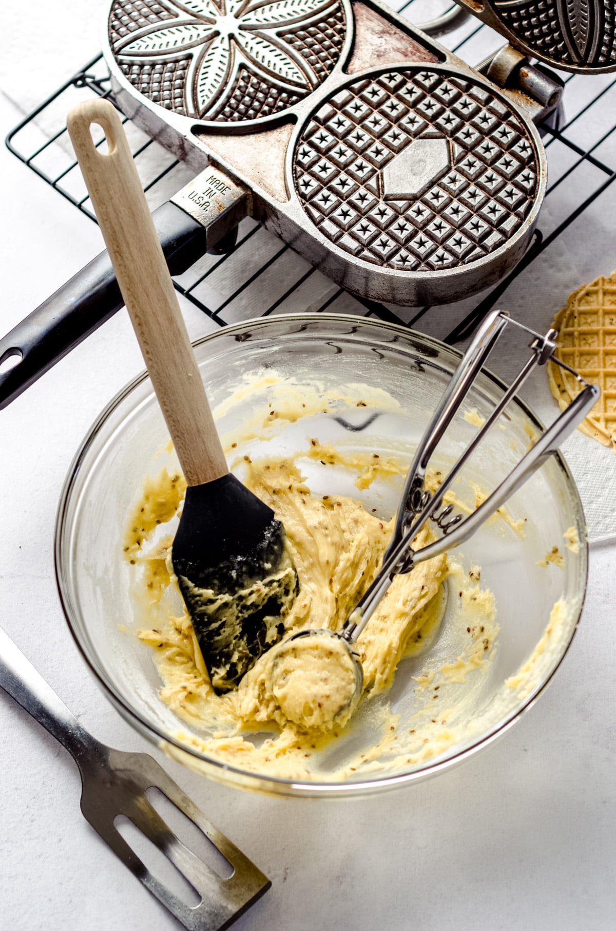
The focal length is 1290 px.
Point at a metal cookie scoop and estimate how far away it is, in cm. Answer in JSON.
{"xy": [431, 503], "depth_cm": 54.7}
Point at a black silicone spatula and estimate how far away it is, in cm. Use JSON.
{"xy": [216, 500], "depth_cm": 58.3}
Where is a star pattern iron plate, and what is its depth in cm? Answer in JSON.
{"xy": [453, 193], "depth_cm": 65.0}
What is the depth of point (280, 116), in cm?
66.7
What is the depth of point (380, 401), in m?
0.650
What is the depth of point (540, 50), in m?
0.669
